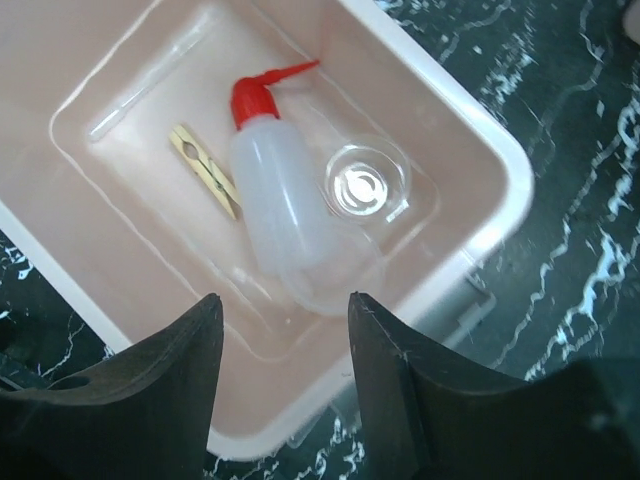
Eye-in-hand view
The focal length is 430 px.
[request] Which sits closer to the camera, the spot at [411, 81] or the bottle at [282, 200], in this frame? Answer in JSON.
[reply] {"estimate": "spot at [411, 81]"}
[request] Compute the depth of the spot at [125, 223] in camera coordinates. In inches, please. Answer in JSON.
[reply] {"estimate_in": 12.7}
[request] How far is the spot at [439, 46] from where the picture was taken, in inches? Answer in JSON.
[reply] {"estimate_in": 13.7}
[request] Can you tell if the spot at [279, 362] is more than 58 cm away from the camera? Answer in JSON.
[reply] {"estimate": false}
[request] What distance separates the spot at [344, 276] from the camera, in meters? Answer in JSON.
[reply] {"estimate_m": 0.301}
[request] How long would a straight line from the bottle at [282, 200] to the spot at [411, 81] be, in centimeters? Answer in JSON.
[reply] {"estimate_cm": 11.7}
